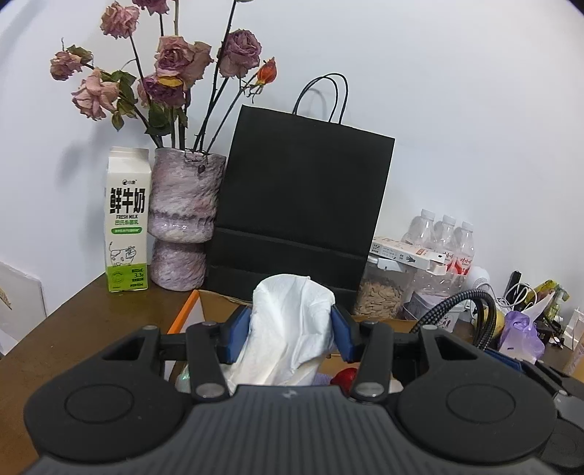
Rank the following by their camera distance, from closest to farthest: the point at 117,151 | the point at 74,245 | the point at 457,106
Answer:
the point at 117,151
the point at 457,106
the point at 74,245

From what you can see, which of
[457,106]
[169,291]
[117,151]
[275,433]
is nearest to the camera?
[275,433]

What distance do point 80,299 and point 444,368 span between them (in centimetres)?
46.9

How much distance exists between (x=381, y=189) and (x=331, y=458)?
1.368ft

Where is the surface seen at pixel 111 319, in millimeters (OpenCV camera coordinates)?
(-257, 109, 318)

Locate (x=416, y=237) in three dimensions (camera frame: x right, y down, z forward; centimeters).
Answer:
(27.2, -1.3, 54.7)

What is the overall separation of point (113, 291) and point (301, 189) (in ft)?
1.165

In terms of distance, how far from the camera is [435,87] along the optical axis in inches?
18.76

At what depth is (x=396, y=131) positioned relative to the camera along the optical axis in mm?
504

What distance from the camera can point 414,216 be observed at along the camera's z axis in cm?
55.4

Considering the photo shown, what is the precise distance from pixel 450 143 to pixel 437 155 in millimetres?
50

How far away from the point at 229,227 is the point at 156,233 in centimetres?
12.2

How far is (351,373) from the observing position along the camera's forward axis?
0.241 meters

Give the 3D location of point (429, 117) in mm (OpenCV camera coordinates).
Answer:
(304, -275, 496)

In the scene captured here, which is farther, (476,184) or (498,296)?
(498,296)

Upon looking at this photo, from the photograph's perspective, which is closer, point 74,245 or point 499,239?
point 74,245

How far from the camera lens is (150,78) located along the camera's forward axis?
10.63 inches

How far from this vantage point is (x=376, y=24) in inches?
17.11

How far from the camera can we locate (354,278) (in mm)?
453

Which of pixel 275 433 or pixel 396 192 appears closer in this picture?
pixel 275 433

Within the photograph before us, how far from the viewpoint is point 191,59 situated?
0.273 metres

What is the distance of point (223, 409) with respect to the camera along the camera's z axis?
0.168 ft

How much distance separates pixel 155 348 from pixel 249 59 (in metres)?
0.353
